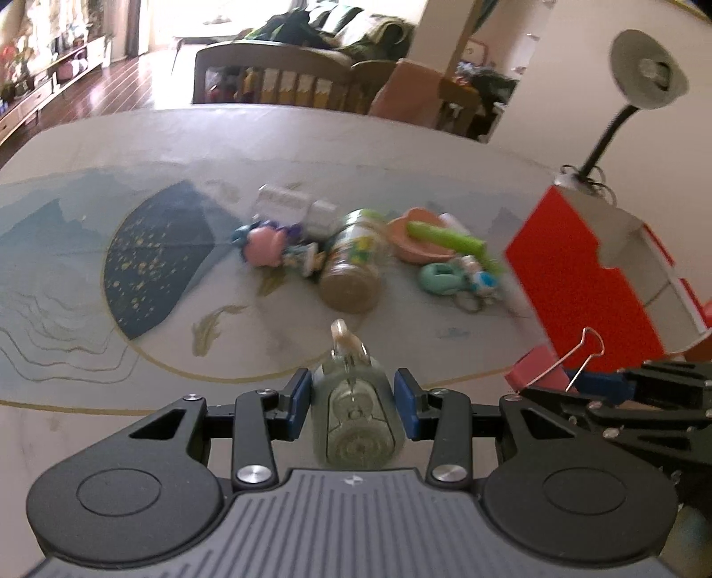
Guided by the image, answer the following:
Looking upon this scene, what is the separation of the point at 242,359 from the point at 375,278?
0.106m

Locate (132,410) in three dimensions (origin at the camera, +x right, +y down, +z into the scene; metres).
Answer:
(-0.136, 0.071, 0.165)

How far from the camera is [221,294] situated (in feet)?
0.771

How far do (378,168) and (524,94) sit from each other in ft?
3.045

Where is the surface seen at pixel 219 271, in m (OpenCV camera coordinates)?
(-0.104, -0.018, 0.247)

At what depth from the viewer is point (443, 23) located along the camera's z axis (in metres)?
1.424

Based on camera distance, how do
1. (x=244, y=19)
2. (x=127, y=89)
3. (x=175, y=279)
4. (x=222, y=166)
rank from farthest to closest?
(x=244, y=19), (x=127, y=89), (x=222, y=166), (x=175, y=279)

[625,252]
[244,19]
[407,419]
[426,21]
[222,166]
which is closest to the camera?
[407,419]

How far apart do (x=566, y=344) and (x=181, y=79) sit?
11.565ft

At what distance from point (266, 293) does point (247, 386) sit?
0.249 ft

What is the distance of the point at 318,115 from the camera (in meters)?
0.470

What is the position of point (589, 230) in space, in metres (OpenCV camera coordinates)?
(0.216, -0.059, 0.241)

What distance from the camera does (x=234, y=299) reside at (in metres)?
0.235

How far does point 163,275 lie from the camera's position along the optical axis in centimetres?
23.1

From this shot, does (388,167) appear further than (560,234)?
Yes

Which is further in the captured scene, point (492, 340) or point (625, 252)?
point (625, 252)

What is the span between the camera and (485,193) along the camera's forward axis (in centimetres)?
44.4

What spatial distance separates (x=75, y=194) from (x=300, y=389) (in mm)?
348

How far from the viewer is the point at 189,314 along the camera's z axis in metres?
0.218

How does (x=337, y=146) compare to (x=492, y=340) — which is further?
(x=337, y=146)

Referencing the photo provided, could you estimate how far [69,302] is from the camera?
0.191 meters

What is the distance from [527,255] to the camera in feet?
1.059

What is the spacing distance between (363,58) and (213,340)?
179.4cm
